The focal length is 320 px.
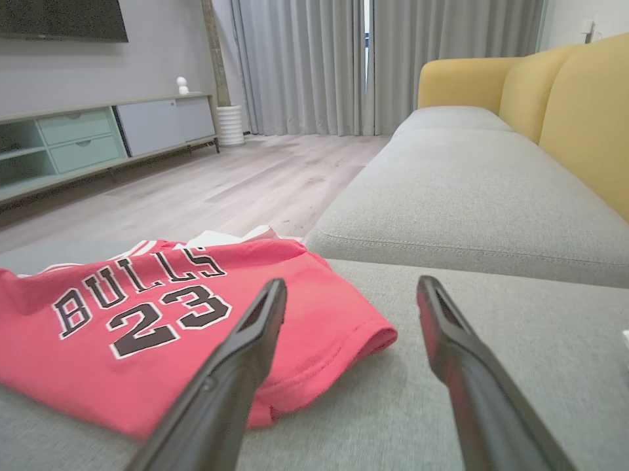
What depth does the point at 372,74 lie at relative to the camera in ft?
10.750

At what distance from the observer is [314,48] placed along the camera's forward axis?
132.71 inches

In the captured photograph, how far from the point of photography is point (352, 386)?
8.34 inches

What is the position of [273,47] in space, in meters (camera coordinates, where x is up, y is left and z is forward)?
(1.929, 0.411, 3.513)

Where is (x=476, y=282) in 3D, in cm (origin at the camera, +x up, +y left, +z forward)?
(-5.0, -17.2, 32.7)

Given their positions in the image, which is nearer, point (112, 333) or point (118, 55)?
point (112, 333)

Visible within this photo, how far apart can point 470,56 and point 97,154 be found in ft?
9.953

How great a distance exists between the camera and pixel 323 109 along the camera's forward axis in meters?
3.580

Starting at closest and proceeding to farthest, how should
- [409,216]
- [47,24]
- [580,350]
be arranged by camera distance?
1. [580,350]
2. [409,216]
3. [47,24]

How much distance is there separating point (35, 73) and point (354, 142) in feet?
7.520

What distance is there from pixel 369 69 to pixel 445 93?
3.802 feet

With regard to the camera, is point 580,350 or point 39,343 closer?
point 580,350

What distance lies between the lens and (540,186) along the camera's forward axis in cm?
62.0

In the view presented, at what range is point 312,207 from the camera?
1.636 meters

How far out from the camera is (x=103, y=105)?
2033mm

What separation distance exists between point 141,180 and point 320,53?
2.172 metres

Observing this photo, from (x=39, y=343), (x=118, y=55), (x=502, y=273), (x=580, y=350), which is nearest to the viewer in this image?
(x=580, y=350)

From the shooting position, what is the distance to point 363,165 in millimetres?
2332

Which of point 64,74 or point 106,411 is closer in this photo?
point 106,411

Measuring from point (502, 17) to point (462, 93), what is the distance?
1072mm

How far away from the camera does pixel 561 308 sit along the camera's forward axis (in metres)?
0.268

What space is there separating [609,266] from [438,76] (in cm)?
234.5

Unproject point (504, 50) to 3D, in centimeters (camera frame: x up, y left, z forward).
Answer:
(164.1, -166.6, 278.1)
